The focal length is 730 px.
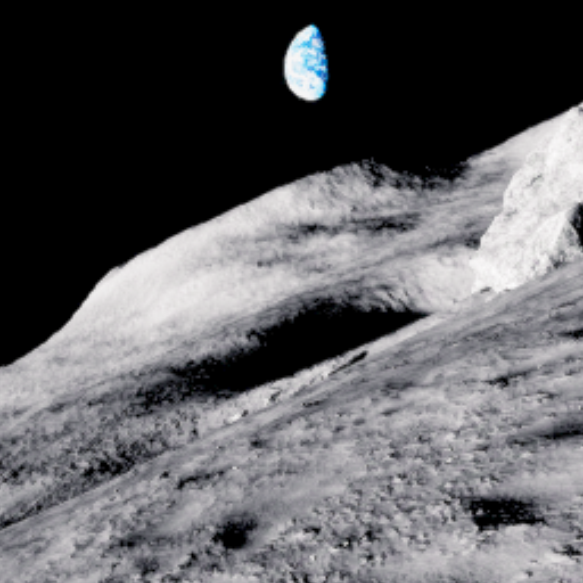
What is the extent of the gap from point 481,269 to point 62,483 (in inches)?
1921

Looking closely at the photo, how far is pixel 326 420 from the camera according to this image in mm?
9034

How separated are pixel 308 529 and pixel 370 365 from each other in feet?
55.7

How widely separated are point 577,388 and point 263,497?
272 centimetres

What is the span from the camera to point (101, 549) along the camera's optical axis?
6891mm

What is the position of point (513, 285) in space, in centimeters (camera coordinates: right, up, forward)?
(855, -10, 3018)

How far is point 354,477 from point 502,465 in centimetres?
148

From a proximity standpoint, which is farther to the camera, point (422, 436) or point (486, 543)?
point (422, 436)

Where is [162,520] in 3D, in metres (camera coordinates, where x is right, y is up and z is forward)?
(-1.33, -2.38, 7.12)

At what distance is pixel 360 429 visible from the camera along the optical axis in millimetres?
7649

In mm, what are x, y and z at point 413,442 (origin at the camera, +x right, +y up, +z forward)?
(1014, -1323, 6181)

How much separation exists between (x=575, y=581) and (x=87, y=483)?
64.2 meters

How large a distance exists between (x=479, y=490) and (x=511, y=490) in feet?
0.80

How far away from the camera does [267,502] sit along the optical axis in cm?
613

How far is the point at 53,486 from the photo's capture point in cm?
6615

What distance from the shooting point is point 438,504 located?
14.4ft

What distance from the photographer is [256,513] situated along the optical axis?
19.3 ft

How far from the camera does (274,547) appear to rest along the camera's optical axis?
4779 millimetres

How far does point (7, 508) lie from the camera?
2445 inches
